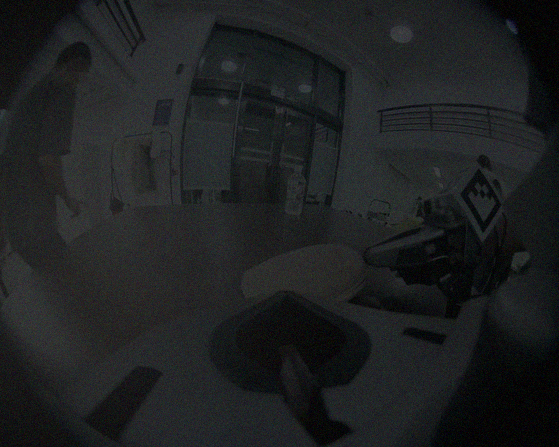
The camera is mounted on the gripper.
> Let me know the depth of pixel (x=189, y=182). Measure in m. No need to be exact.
2.1
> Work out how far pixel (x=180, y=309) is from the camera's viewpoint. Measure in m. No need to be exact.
0.1
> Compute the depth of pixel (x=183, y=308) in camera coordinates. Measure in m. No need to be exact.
0.1
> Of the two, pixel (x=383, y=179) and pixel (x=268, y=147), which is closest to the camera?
pixel (x=268, y=147)
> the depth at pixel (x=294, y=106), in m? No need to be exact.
2.2
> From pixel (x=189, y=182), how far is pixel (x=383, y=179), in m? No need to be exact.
5.4
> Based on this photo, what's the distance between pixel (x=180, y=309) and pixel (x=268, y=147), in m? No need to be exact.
2.8
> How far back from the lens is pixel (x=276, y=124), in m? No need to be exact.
2.3
